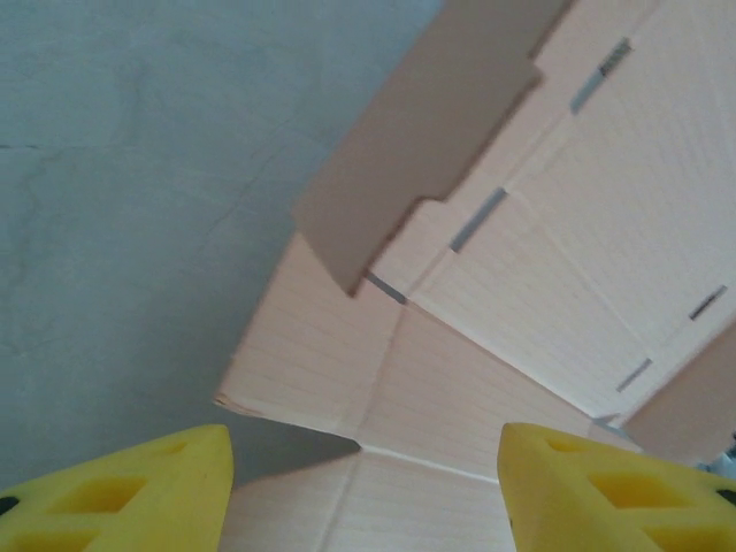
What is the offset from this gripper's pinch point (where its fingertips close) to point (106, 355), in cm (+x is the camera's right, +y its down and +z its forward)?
(-8.5, -0.9, 5.5)

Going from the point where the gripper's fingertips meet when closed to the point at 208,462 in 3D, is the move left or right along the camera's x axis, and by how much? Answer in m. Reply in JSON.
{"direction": "left", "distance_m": 0.028}

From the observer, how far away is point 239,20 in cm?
22.9

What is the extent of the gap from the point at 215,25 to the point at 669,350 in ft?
0.878

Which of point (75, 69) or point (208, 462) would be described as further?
point (75, 69)

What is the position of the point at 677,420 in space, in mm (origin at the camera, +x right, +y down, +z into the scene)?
(165, 75, 233)

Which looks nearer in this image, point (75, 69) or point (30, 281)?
point (30, 281)

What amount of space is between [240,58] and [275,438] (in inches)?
7.06

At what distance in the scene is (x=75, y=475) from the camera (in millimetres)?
69

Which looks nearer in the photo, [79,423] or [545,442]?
[545,442]

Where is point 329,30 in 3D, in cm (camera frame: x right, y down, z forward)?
(-1.9, -14.9, 27.0)

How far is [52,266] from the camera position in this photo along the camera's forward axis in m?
0.147

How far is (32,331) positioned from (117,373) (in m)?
0.028

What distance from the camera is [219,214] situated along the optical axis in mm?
189

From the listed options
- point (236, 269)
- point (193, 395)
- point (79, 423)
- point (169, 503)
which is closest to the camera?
point (169, 503)

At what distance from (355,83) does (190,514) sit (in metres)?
0.250

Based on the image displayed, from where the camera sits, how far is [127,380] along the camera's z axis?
0.150 meters

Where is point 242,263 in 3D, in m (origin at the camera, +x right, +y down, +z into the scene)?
(-0.050, -0.006, 0.188)

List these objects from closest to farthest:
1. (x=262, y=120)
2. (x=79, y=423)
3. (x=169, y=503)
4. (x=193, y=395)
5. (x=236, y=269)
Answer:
(x=169, y=503)
(x=79, y=423)
(x=193, y=395)
(x=236, y=269)
(x=262, y=120)

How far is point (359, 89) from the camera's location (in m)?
0.269

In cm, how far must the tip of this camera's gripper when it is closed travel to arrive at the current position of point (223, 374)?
9.3

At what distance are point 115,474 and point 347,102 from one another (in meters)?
0.232

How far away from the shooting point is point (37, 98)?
160 mm

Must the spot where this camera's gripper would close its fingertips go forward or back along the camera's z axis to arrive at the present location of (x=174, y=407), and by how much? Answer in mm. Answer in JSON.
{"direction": "forward", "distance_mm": 63}

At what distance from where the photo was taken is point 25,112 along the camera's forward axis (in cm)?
15.6

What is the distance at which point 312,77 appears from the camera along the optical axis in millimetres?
248

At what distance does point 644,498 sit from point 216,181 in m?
0.179
